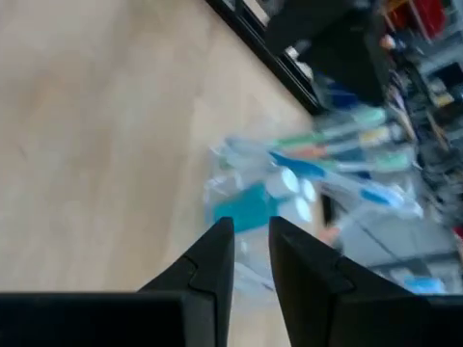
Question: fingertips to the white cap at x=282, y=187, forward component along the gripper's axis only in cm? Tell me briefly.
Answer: Roughly 15.3 centimetres ahead of the tips.

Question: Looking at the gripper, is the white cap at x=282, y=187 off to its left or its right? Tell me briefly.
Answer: Right, that's it.

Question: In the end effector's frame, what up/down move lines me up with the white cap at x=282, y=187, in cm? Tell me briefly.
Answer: It's 5.0 centimetres down.

